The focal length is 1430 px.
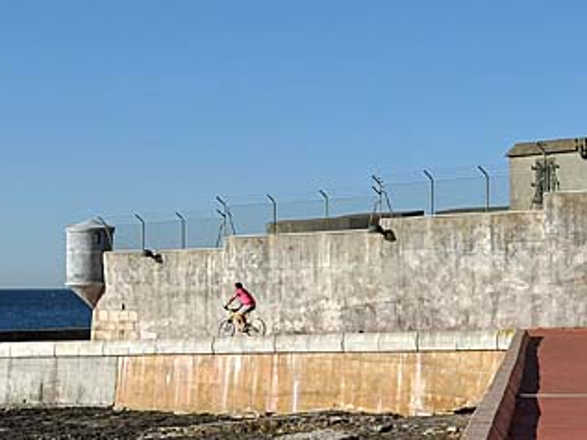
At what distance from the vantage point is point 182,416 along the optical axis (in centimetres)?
2663

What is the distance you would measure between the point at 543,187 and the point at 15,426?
14.7 m

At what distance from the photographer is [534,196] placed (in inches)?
1366

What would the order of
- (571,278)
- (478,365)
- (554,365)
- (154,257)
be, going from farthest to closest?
(154,257) → (571,278) → (478,365) → (554,365)

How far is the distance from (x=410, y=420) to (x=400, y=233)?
12.1 m

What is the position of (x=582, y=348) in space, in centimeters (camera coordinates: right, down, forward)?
(479, 213, 2348)

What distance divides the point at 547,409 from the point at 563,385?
277cm

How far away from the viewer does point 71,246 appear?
37.7 meters

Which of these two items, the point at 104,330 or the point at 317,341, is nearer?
the point at 317,341

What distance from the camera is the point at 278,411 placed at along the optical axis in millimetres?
25911

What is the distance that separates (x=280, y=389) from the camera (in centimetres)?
2604

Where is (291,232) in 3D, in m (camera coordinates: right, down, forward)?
(-0.04, 0.31, 36.34)

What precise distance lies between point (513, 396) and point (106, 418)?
13.7m

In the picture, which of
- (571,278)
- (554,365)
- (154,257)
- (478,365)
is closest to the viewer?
(554,365)

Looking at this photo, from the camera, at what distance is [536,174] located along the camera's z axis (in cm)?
3530

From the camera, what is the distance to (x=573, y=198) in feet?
99.1

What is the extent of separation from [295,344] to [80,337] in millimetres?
17586

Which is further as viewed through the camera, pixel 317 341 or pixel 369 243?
pixel 369 243

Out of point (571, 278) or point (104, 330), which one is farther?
point (104, 330)

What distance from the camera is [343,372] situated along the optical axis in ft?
83.3

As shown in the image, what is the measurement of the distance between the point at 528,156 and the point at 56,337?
14.6 meters

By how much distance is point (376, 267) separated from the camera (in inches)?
1256

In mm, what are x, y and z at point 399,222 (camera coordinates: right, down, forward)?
(2341, 64, 31647)
